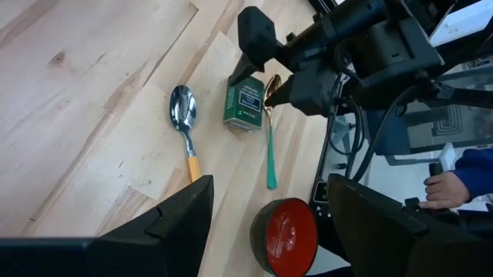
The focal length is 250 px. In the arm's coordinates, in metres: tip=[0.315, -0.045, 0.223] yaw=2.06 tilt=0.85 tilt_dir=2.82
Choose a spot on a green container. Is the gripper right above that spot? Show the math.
Green container: pixel (243, 111)
Spot straight below the gripper: (129, 189)
Offset right in the picture: about 0.144 m
Offset up in the picture: about 0.116 m
Picture right, in the arm's axes = (cos(yaw), sin(yaw)) = (cos(2.06), sin(2.06)) = (-0.470, 0.883)
Picture up, in the arm's axes = (-sin(yaw), cos(yaw)) = (-0.883, -0.470)
Move = offset right * picture right + offset up * picture up = 0.144 * (-0.470, 0.883) + 0.116 * (-0.883, -0.470) = (-0.170, 0.073) m
New position = tip + move = (0.315, -0.045) + (-0.170, 0.073) = (0.145, 0.028) m
Length of the move = sqrt((-0.170)^2 + 0.073^2) = 0.185 m
Lined up (within 0.02 m)? 0.185 >= 0.02, so no
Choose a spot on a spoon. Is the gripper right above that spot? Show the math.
Spoon: pixel (182, 100)
Spot straight below the gripper: (129, 189)
Offset right in the picture: about 0.049 m
Offset up in the picture: about 0.113 m
Picture right, in the arm's axes = (cos(yaw), sin(yaw)) = (cos(2.06), sin(2.06)) = (-0.470, 0.883)
Picture up, in the arm's axes = (-sin(yaw), cos(yaw)) = (-0.883, -0.470)
Move = offset right * picture right + offset up * picture up = 0.049 * (-0.470, 0.883) + 0.113 * (-0.883, -0.470) = (-0.123, -0.010) m
New position = tip + move = (0.315, -0.045) + (-0.123, -0.010) = (0.192, -0.055) m
Length of the move = sqrt((-0.123)^2 + (-0.010)^2) = 0.123 m
Lined up (within 0.02 m)? 0.123 >= 0.02, so no
